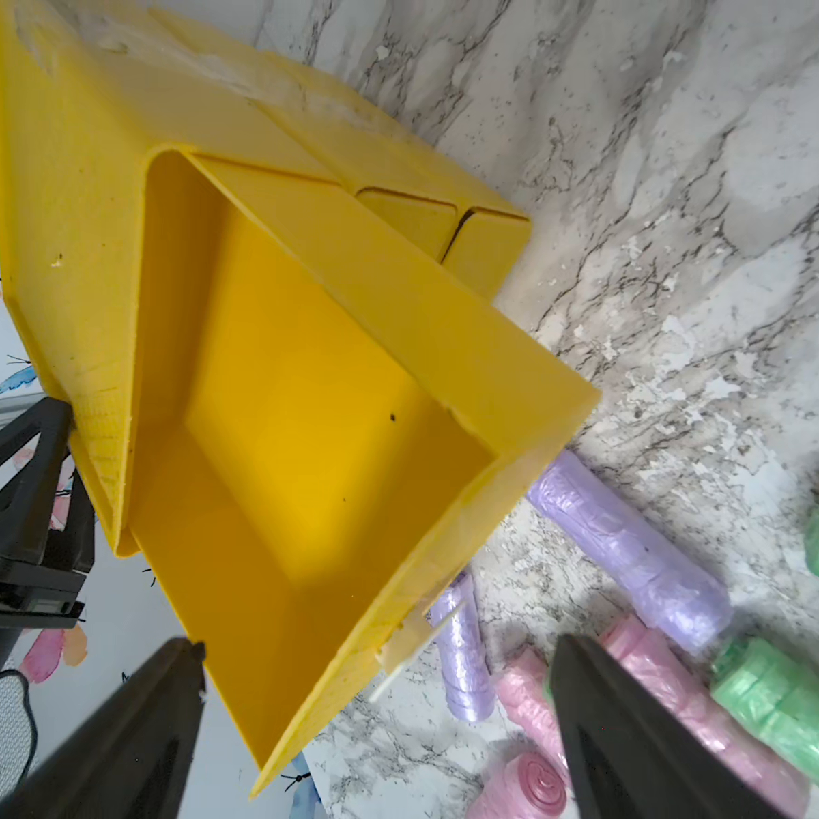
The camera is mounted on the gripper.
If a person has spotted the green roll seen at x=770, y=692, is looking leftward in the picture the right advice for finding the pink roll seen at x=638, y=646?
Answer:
yes
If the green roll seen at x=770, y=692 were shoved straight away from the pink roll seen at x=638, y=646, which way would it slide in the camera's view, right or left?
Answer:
right
